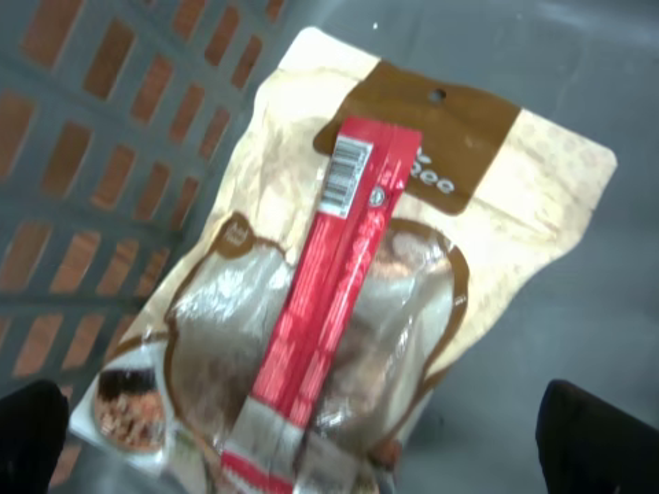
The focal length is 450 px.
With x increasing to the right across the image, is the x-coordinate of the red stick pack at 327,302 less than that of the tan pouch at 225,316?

no

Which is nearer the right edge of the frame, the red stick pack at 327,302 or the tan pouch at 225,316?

the red stick pack

